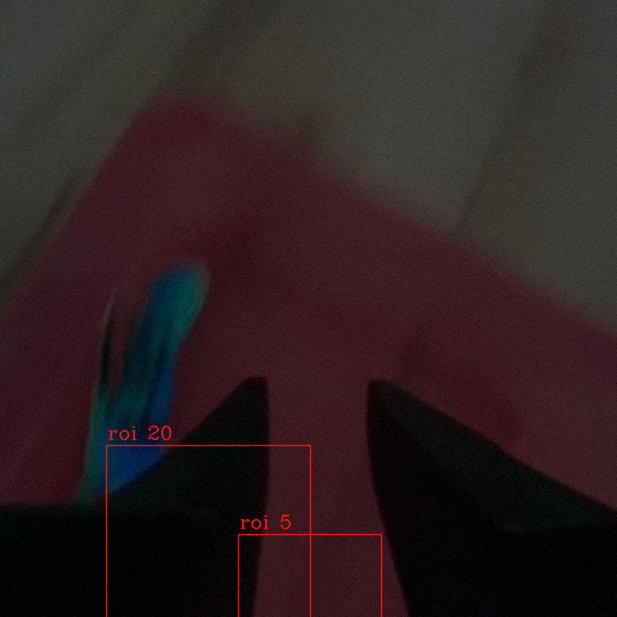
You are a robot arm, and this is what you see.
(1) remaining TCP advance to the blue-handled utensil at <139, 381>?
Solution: 8.2 centimetres
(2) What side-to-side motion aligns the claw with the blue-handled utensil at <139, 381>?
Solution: 6.0 centimetres to the left
